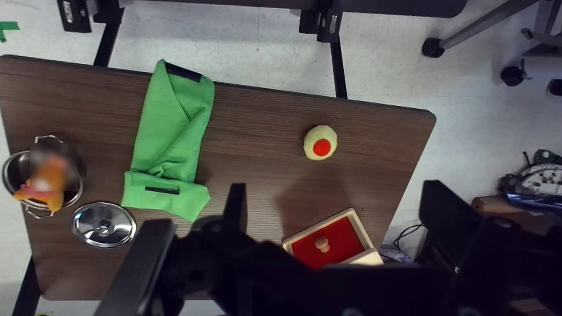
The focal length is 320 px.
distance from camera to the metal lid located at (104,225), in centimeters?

52.7 centimeters

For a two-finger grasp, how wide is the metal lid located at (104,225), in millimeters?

96 millimeters

